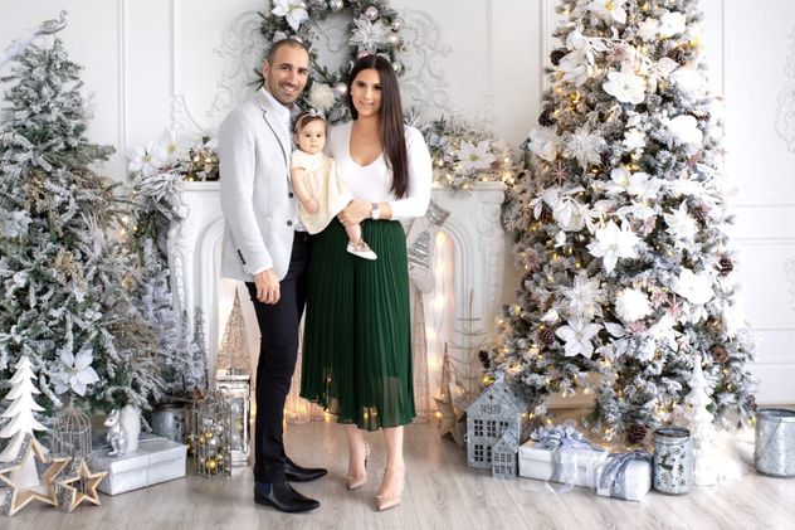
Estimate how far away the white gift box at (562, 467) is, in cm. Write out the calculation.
Edge pixels: (518, 456), (601, 469)
True size ~ 35.0 cm
Apparent size = sqrt((601 - 518)**2 + (469 - 456)**2) = 84 px
Focal length ~ 860 px
Depth = focal length * true size / apparent size = 860 * 35.0 / 84 = 358.3 cm
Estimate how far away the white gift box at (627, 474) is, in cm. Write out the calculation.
Edge pixels: (598, 476), (651, 476)
True size ~ 21.1 cm
Apparent size = 651 - 598 = 53 px
Depth = focal length * true size / apparent size = 860 * 21.1 / 53 = 342.4 cm
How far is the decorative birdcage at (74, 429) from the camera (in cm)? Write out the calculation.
Edge pixels: (71, 399), (71, 457)
True size ~ 23.9 cm
Apparent size = 457 - 399 = 58 px
Depth = focal length * true size / apparent size = 860 * 23.9 / 58 = 354.4 cm
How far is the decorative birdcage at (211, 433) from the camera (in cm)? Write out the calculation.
Edge pixels: (211, 390), (211, 475)
True size ~ 37.2 cm
Apparent size = 475 - 390 = 85 px
Depth = focal length * true size / apparent size = 860 * 37.2 / 85 = 376.4 cm
